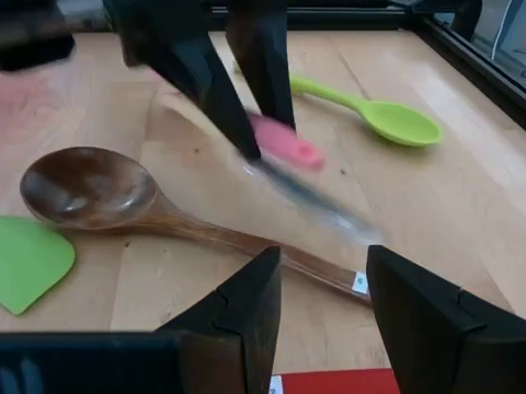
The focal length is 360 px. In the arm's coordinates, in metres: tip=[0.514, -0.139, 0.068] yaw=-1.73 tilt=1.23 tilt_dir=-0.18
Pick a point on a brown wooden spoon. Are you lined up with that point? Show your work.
Brown wooden spoon: at (90, 187)
Going straight down, the gripper lands at: (306, 356)
Gap right in the picture ≈ -0.118 m
Gap up in the picture ≈ 0.081 m
Picture right, in the arm's axes = (cos(yaw), sin(yaw)) = (cos(-1.73), sin(-1.73)) = (-0.159, -0.987)
Picture up, in the arm's axes = (-sin(yaw), cos(yaw)) = (0.987, -0.159)
Move = gap right * picture right + gap up * picture up = -0.118 * (-0.159, -0.987) + 0.081 * (0.987, -0.159) = (0.099, 0.104) m
New position = tip + move = (0.514, -0.139) + (0.099, 0.104) = (0.613, -0.035) m
Length of the move = sqrt(0.099^2 + 0.104^2) = 0.144 m
Lined up (within 0.02 m)? 0.144 >= 0.02, so no
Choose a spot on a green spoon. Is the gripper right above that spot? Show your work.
Green spoon: at (376, 109)
Going straight down, the gripper lands at: (306, 356)
Gap right in the picture ≈ 0.059 m
Gap up in the picture ≈ 0.184 m
Picture right, in the arm's axes = (cos(yaw), sin(yaw)) = (cos(-1.73), sin(-1.73)) = (-0.159, -0.987)
Picture up, in the arm's axes = (-sin(yaw), cos(yaw)) = (0.987, -0.159)
Move = gap right * picture right + gap up * picture up = 0.059 * (-0.159, -0.987) + 0.184 * (0.987, -0.159) = (0.172, -0.087) m
New position = tip + move = (0.514, -0.139) + (0.172, -0.087) = (0.686, -0.226) m
Length of the move = sqrt(0.172^2 + (-0.087)^2) = 0.193 m
Lined up (within 0.02 m)? 0.193 >= 0.02, so no
